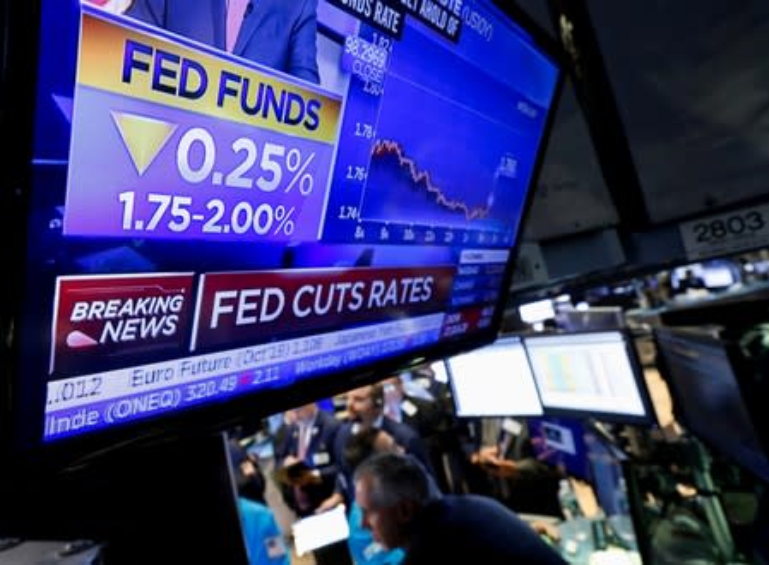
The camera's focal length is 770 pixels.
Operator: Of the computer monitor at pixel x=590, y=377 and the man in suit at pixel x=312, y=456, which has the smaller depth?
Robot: the computer monitor
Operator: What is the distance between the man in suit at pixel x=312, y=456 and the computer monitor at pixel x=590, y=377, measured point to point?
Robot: 1.97 meters
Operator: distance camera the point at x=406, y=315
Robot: 1.86 meters
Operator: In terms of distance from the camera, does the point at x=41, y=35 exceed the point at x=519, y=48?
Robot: no
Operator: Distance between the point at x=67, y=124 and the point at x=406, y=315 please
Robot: 0.89 meters
